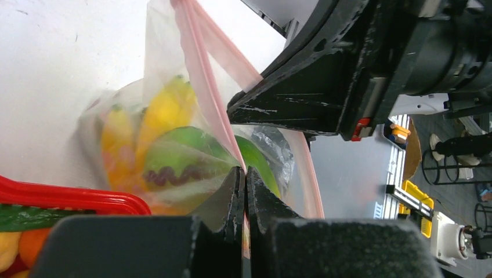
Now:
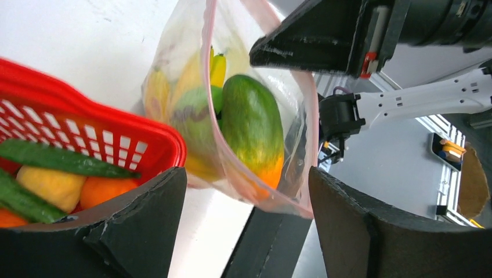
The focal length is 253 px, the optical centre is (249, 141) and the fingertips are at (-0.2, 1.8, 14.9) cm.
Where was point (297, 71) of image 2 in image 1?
[282, 128]
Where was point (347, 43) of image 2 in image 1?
[338, 106]
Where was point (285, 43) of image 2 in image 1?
[268, 101]
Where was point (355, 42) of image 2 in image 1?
[347, 106]
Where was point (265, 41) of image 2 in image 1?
[245, 99]
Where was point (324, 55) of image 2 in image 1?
[312, 111]
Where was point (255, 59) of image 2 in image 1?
[234, 118]
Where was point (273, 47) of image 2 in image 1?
[255, 107]
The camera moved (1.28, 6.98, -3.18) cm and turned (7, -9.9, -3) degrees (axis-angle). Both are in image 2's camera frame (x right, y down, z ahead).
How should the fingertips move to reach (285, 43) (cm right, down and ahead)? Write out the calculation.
Match in image 1: (268, 101)
Lens distortion: small
Corrected for the turn = (268, 101) rotated by (-7, 9.9, 3) degrees = (314, 134)
Disparity in y = 134 - 43 = 91 px
Pixels from centre = 134 - 141 = -7 px
Depth = (focal length * move down - pixels from centre * move ahead) / disparity = (253 * 6.98 - (-7) * (-3.18)) / 91 = (1765.94 - 22.26) / 91 = 1743.68 / 91 = 19.2 cm
Right of the camera = (x - centre x) * depth / focal length = (285 - 249) * 19.2 / 253 = 2.7 cm
Down from the camera = (y - centre y) * depth / focal length = (43 - 141) * 19.2 / 253 = -7.4 cm
Offset = (right, down, depth) - fingertips = (2.7, -7.4, 19.2) - (-0.2, 1.8, 14.9) = (2.9, -9.2, 4.3) cm
If I closed now, would that point be between the fingertips? no
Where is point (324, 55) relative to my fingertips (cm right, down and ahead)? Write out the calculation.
Match in image 1: (312, 111)
Lens distortion: small
Corrected for the turn = (312, 111) rotated by (-7, 9.9, 3) degrees = (361, 146)
Disparity in y = 146 - 55 = 91 px
Pixels from centre = 146 - 141 = 5 px
Depth = (focal length * move down - pixels from centre * move ahead) / disparity = (253 * 6.98 - 5 * (-3.18)) / 91 = (1765.94 - (-15.9)) / 91 = 1781.84 / 91 = 19.6 cm
Right of the camera = (x - centre x) * depth / focal length = (324 - 249) * 19.6 / 253 = 5.8 cm
Down from the camera = (y - centre y) * depth / focal length = (55 - 141) * 19.6 / 253 = -6.7 cm
Offset = (right, down, depth) - fingertips = (5.8, -6.7, 19.6) - (-0.2, 1.8, 14.9) = (6.0, -8.5, 4.7) cm
If I closed now, would that point be between the fingertips? no
